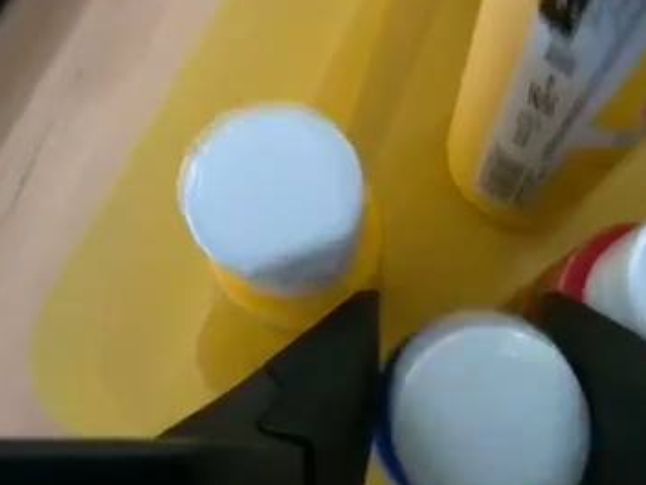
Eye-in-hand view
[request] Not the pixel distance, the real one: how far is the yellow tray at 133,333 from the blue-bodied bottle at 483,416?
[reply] 136 mm
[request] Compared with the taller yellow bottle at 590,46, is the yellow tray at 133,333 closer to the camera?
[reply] no
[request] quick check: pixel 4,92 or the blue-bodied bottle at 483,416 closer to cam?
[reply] the blue-bodied bottle at 483,416
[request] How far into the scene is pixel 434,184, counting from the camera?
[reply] 190 mm
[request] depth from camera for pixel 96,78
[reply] 209 mm
